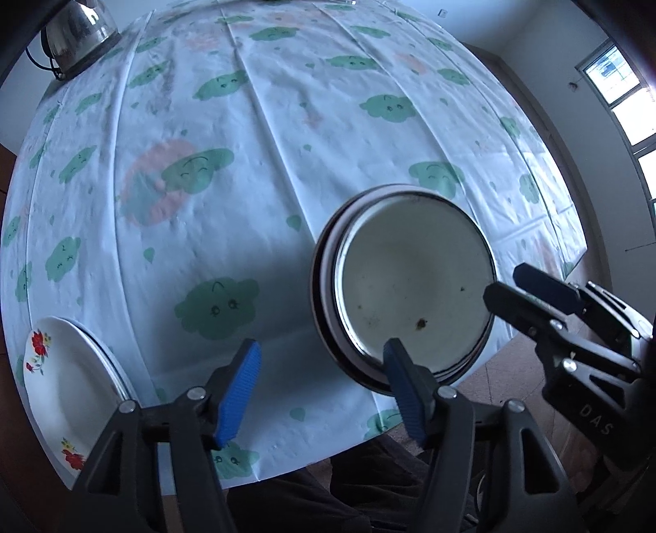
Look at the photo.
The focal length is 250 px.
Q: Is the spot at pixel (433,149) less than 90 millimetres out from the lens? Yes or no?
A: no
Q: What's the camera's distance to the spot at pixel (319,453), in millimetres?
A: 170 millimetres
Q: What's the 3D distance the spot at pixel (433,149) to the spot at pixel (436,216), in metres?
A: 0.134 metres
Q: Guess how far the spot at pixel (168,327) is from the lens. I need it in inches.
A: 6.6 inches
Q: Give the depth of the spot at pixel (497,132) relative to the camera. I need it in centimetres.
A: 24.8 centimetres
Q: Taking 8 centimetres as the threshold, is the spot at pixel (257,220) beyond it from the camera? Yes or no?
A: yes
